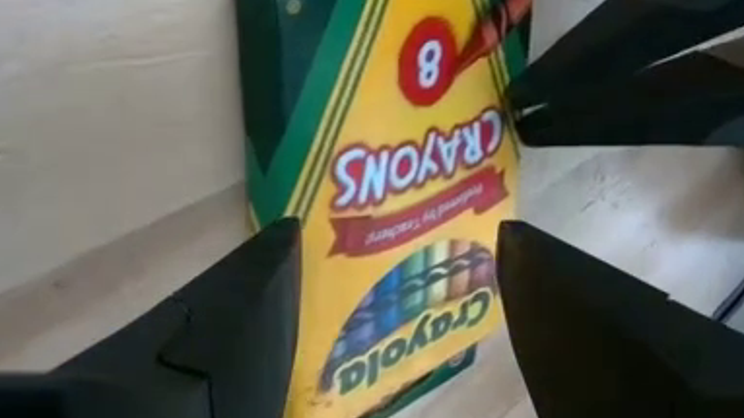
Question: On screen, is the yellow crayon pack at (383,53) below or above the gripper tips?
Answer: above

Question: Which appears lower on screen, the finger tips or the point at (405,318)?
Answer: the point at (405,318)

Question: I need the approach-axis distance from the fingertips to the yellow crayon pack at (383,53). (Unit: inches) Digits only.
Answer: 0.7

